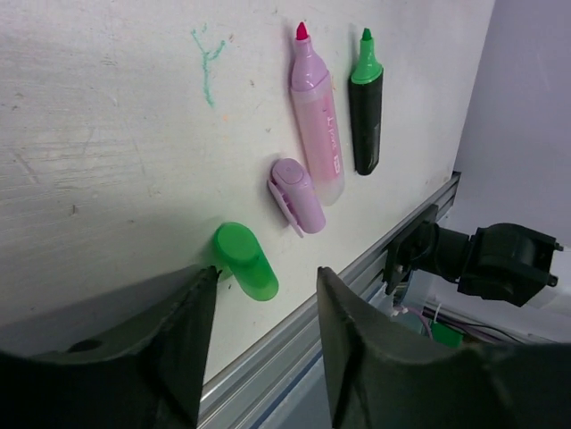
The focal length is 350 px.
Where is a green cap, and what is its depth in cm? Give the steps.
Location: (236, 246)
Edge pixels: (221, 225), (273, 296)
Apparent span = sqrt((273 - 221)^2 + (296 - 225)^2) = 88 px
Actual span ≈ 4.0 cm
Depth = focal length * actual span / apparent span = 350 * 4.0 / 88 = 15.9 cm
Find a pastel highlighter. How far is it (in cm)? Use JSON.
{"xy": [312, 91], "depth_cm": 16.4}
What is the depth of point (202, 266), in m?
0.151
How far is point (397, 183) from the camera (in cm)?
36.7
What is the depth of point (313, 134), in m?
0.180
